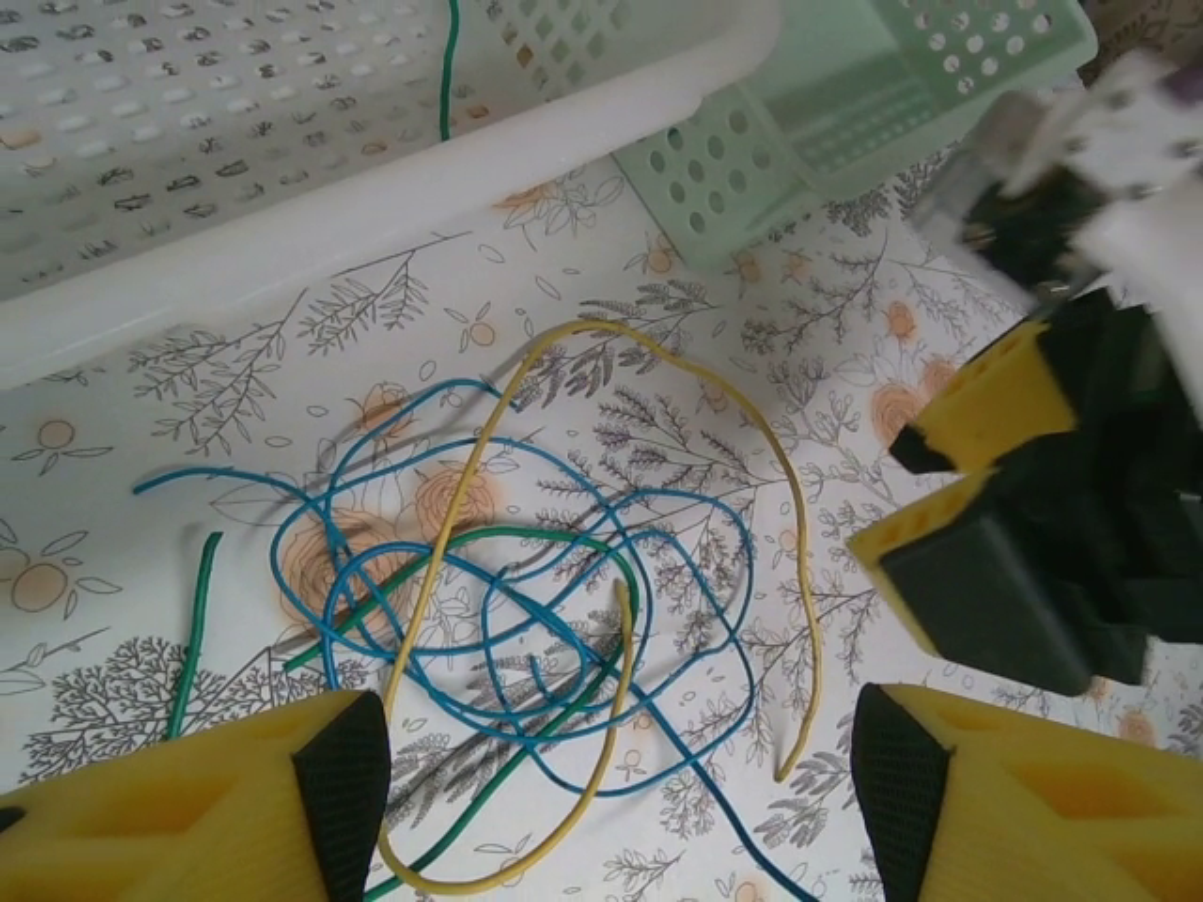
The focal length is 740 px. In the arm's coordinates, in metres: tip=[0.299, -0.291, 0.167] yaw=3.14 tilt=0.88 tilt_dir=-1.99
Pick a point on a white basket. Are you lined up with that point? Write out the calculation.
White basket: pixel (269, 121)
Going straight down, the gripper lands at: (403, 714)
Gap right in the picture ≈ -0.063 m
Gap up in the picture ≈ 0.192 m
Picture right, in the arm's axes = (cos(yaw), sin(yaw)) = (cos(3.14), sin(3.14)) = (-1.000, 0.002)
Picture up, in the arm's axes = (-sin(yaw), cos(yaw)) = (-0.002, -1.000)
Move = gap right × picture right + gap up × picture up = -0.063 × (-1.000, 0.002) + 0.192 × (-0.002, -1.000) = (0.063, -0.192) m
New position = tip + move = (0.299, -0.291) + (0.063, -0.192) = (0.362, -0.483) m
Length of the move = √(0.063² + (-0.192)²) = 0.202 m
Lined up (within 0.02 m)? 0.202 ≥ 0.02, so no
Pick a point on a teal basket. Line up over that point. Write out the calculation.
Teal basket: pixel (871, 83)
Going straight down, the gripper lands at: (403, 714)
Gap right in the picture ≈ 0.228 m
Gap up in the picture ≈ 0.329 m
Picture right, in the arm's axes = (cos(yaw), sin(yaw)) = (cos(3.14), sin(3.14)) = (-1.000, 0.002)
Picture up, in the arm's axes = (-sin(yaw), cos(yaw)) = (-0.002, -1.000)
Move = gap right × picture right + gap up × picture up = 0.228 × (-1.000, 0.002) + 0.329 × (-0.002, -1.000) = (-0.229, -0.329) m
New position = tip + move = (0.299, -0.291) + (-0.229, -0.329) = (0.070, -0.620) m
Length of the move = √((-0.229)² + (-0.329)²) = 0.401 m
Lined up already (within 0.02 m)? 0.401 ≥ 0.02, so no
